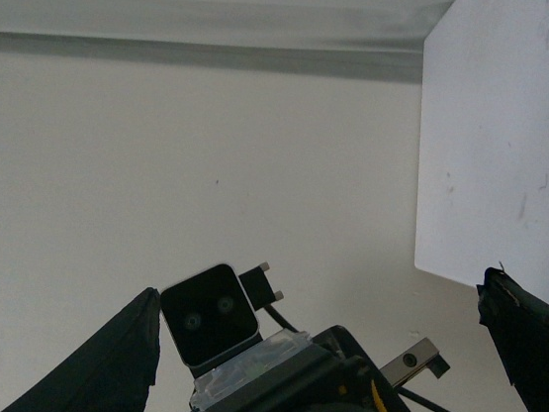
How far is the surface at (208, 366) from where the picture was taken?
7.2 in
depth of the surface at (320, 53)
32.3 in
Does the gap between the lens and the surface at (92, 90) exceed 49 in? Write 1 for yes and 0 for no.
0
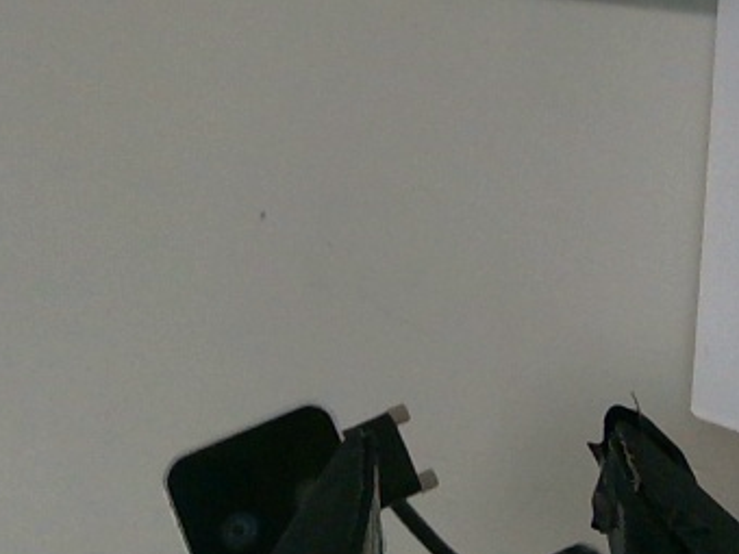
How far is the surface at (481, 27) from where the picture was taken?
32.2 in
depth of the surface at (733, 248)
29.1 in
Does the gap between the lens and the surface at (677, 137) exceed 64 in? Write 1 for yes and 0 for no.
0
